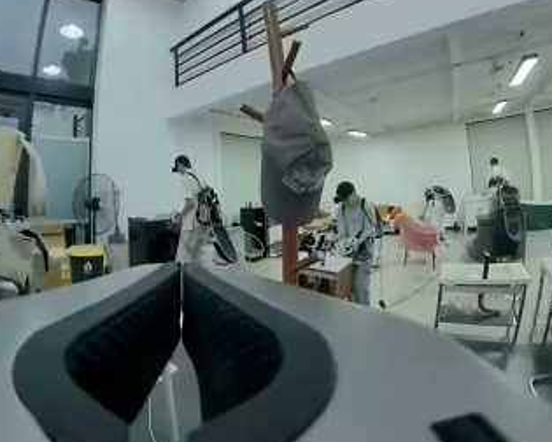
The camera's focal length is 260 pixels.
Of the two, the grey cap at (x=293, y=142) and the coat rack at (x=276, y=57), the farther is the coat rack.
